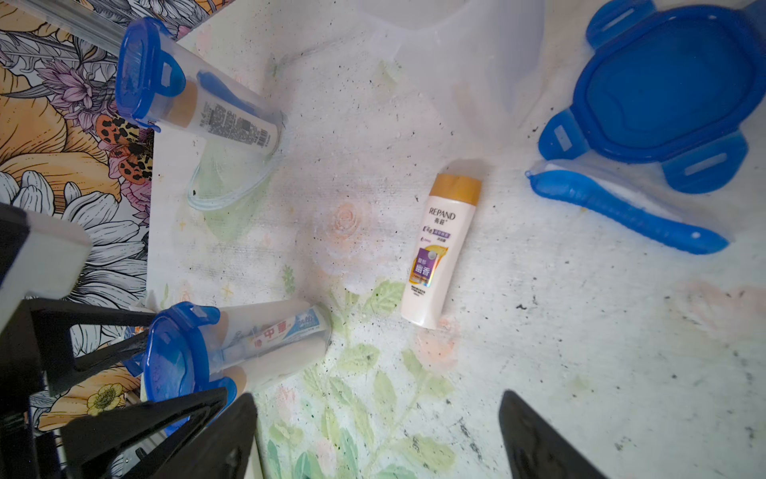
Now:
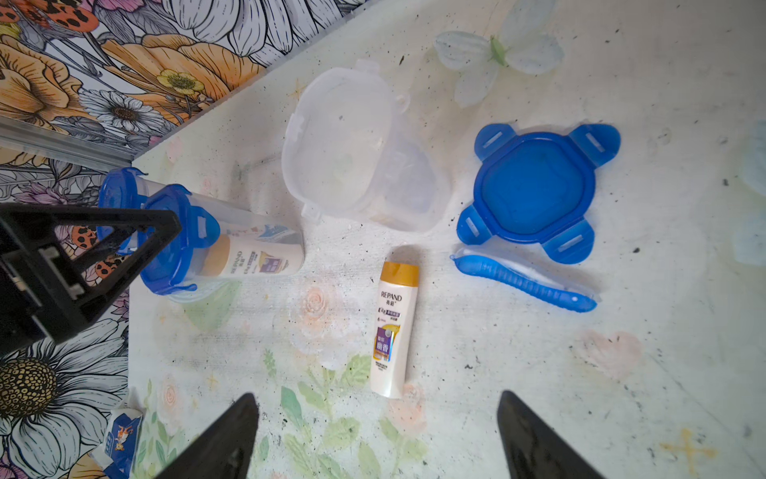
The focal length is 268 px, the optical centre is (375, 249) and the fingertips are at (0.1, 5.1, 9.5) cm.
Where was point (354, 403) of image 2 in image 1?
[376, 331]
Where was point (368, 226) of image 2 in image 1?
[421, 135]
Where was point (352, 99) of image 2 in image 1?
out of view
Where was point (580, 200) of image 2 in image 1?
[737, 105]
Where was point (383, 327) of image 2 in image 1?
[427, 248]
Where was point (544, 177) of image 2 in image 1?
[687, 72]
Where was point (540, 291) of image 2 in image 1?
[645, 223]
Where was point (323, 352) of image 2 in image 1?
[348, 274]
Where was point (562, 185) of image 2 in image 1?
[714, 83]
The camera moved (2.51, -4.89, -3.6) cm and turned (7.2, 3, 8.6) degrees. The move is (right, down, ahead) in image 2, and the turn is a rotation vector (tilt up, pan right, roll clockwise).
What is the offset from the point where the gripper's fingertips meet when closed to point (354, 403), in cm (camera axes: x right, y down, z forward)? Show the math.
Same point in image 1: (376, 331)
Lens distortion: small, but non-square pixels can throw off triangulation
Estimated depth ≈ 30.3 cm
Right of the camera ≈ -2.4 cm
Down from the camera ≈ 16.1 cm
Offset = (right, down, depth) - fingertips = (-2.4, 16.1, 30.3) - (0.1, 5.1, 9.5) = (-2.5, 11.0, 20.8) cm
Between the fingers? no
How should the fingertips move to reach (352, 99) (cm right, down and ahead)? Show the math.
Same point in image 1: out of view, so can't triangulate
Estimated depth ≈ 16.1 cm
Right of the camera ≈ -1.4 cm
Down from the camera ≈ -8.4 cm
Offset = (right, down, depth) - fingertips = (-1.4, -8.4, 16.1) - (0.1, 5.1, 9.5) = (-1.5, -13.5, 6.6) cm
Between the fingers? no
